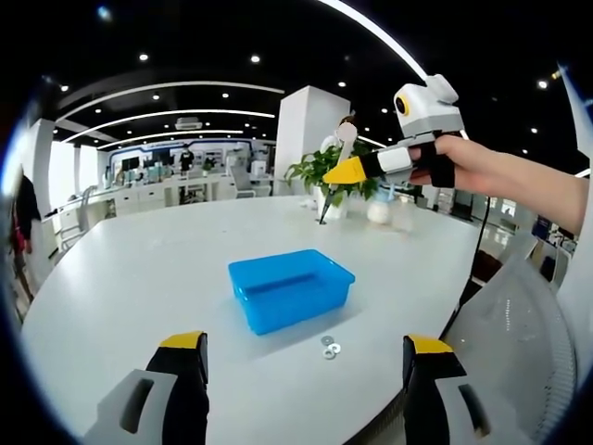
point <200, 355> depth: 3 inches
range to point <227, 184>: 98 inches
point <203, 179> depth estimate: 97 inches
camera range to point <378, 215>: 31 inches
point <186, 139> camera range: 157 inches
far object point <294, 259> vs point <169, 328>: point <294, 259>
